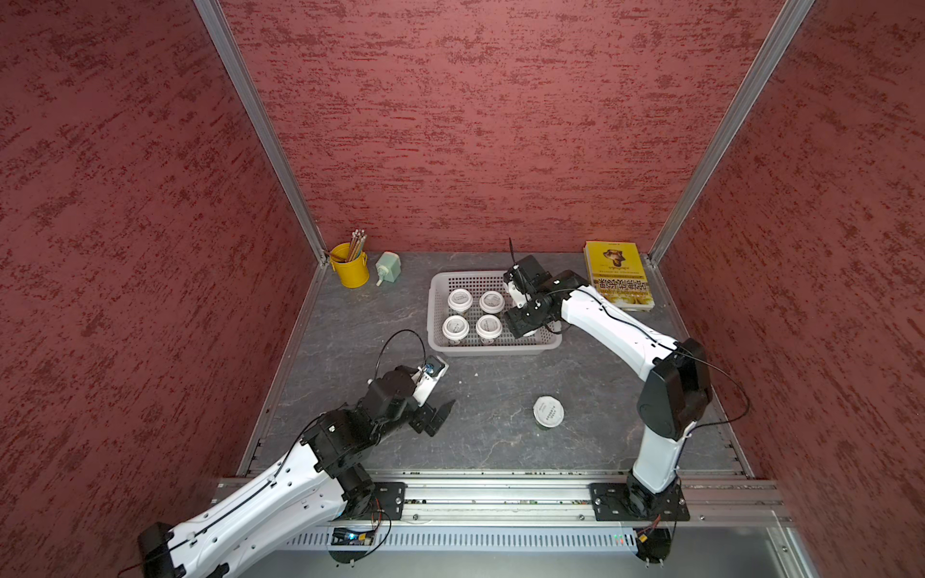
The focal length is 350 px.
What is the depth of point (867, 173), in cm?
60.0
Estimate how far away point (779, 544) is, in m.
0.723
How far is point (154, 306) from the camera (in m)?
0.614
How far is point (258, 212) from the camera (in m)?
0.904
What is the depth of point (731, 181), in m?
0.917
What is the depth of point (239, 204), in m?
0.838
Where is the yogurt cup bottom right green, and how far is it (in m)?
(548, 411), 0.823 m
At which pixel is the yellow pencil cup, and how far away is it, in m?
(353, 273), 1.105 m
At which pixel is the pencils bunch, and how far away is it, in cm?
(357, 240), 104.2 cm
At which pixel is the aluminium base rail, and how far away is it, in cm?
(501, 498), 76.8 cm
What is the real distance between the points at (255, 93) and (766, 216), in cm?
124.3
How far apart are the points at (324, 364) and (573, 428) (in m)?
0.680
